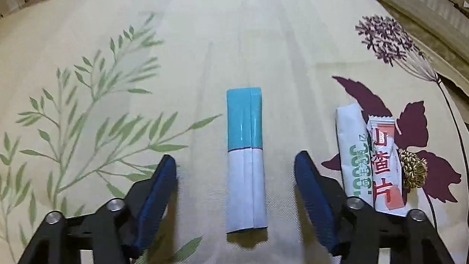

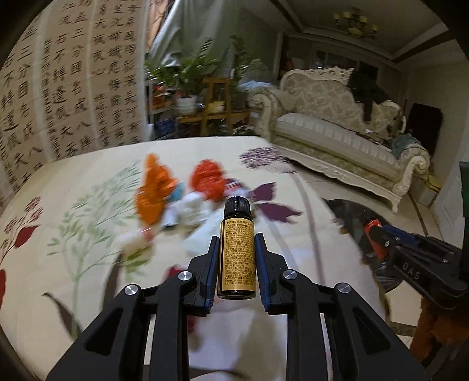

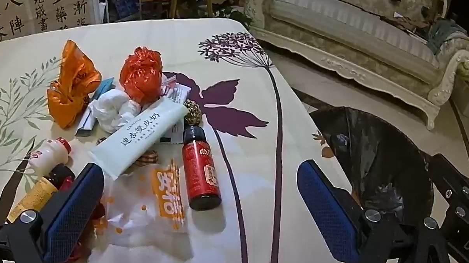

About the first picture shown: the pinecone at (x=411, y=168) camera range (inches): 4.4
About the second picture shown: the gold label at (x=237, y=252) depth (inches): 4.1
